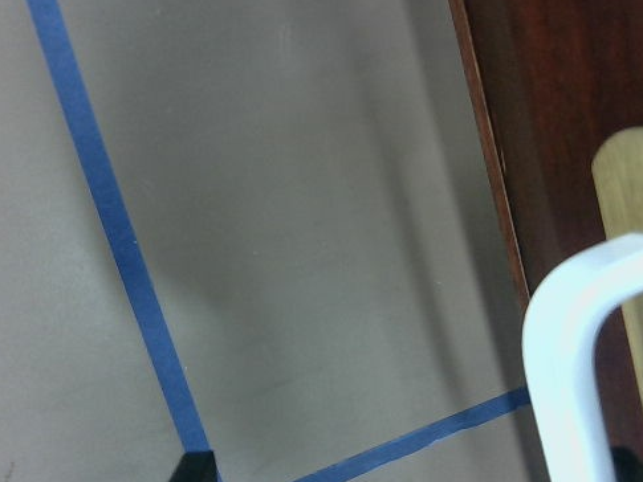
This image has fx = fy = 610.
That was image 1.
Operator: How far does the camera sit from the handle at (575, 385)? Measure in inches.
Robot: around 5.1 in
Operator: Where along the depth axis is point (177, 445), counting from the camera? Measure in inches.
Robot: around 10.2 in
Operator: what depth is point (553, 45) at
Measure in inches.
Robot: around 6.5 in
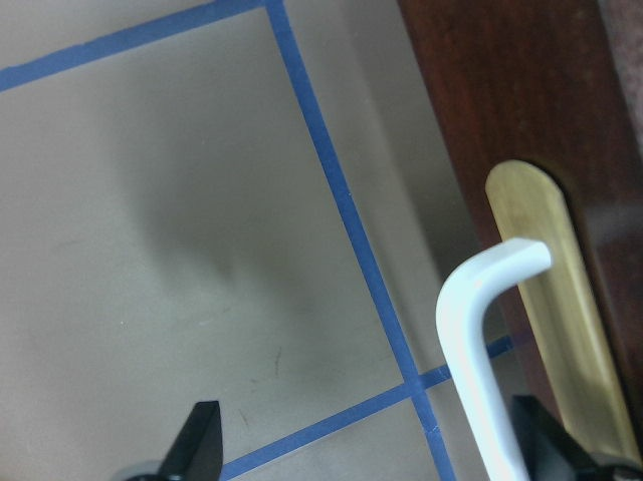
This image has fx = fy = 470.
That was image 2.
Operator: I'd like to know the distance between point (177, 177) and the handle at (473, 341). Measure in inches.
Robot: around 7.3 in
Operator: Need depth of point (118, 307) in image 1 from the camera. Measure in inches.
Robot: around 9.7 in
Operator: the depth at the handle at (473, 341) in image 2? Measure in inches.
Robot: around 4.6 in
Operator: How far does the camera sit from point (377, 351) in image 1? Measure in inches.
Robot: around 10.8 in
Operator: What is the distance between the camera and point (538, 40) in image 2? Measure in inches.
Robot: around 4.4 in
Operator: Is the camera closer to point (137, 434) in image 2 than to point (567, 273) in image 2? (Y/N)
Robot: N
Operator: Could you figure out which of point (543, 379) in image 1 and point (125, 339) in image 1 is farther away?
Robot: point (125, 339) in image 1
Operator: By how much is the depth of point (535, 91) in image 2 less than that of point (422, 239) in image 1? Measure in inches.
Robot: 6.2 in
